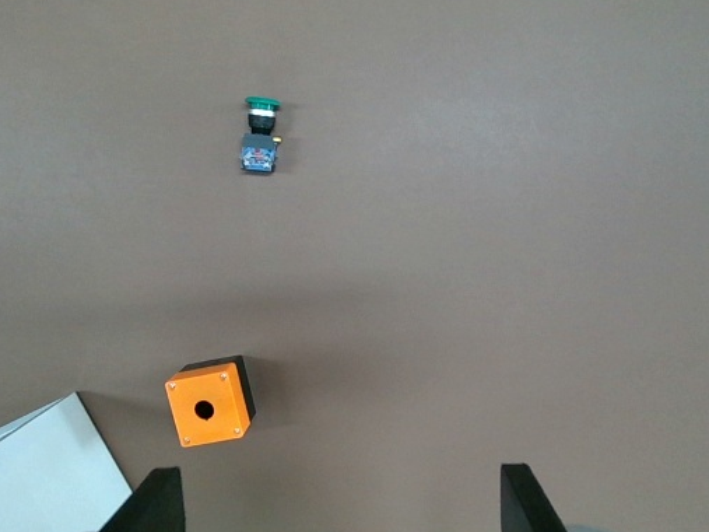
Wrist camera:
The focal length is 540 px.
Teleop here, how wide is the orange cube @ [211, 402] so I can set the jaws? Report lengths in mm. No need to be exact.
86 millimetres.
